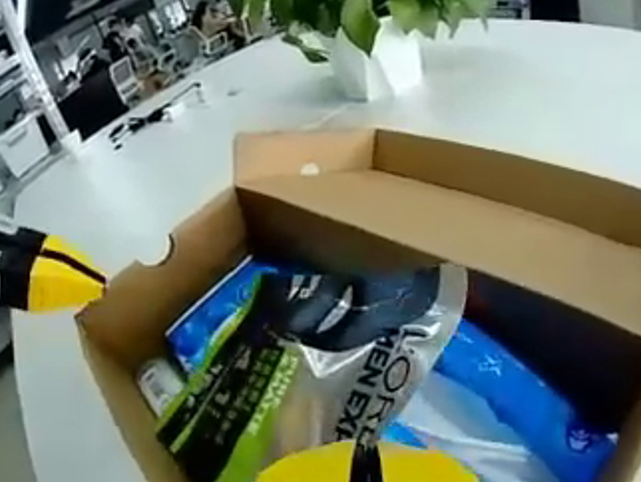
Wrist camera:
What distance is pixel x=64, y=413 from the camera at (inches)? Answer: 12 inches, roughly.
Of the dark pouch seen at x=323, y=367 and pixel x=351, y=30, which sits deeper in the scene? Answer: Pixel x=351, y=30 lies farther out.
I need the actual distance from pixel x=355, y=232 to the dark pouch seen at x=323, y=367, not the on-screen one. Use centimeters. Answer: I get 9 centimeters.
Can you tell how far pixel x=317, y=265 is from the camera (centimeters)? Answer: About 27 centimeters from the camera.
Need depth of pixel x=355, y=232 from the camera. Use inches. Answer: Maybe 9 inches.
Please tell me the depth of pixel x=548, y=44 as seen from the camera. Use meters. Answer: The camera is 0.65 meters from pixel x=548, y=44.
